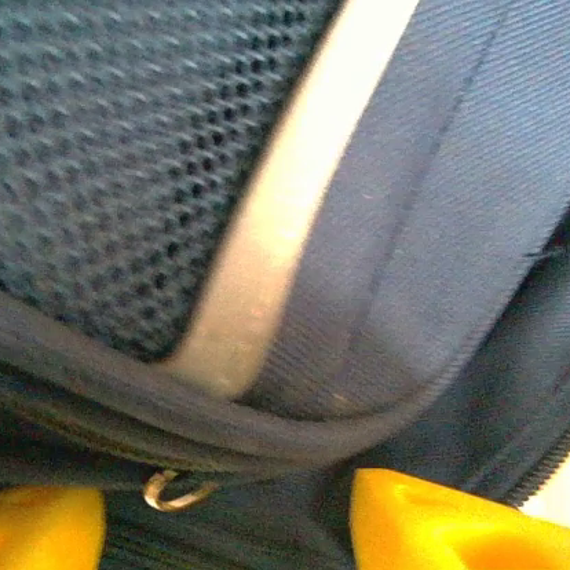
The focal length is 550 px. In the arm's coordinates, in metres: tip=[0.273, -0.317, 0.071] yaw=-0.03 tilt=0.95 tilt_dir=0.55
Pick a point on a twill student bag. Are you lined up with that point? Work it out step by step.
Twill student bag: at (254, 230)
Spot straight below the gripper: (224, 493)
Offset right in the image ≈ -0.015 m (as if seen from straight overhead; perspective puts the point's pixel right of the landing spot)
Offset up in the image ≈ 0.043 m
Image right, in the arm's axes = (cos(yaw), sin(yaw)) = (cos(-0.03), sin(-0.03)) = (1.000, -0.030)
Image up, in the arm's axes = (-sin(yaw), cos(yaw)) = (0.030, 1.000)
Move = offset right · image right + offset up · image up = -0.015 · (1.000, -0.030) + 0.043 · (0.030, 1.000) = (-0.014, 0.043) m
Goal = tip + move = (0.273, -0.317) + (-0.014, 0.043) = (0.259, -0.274) m
Length of the move = √((-0.014)² + 0.043²) = 0.045 m
Lined up (within 0.02 m)? 0.045 ≥ 0.02, so no
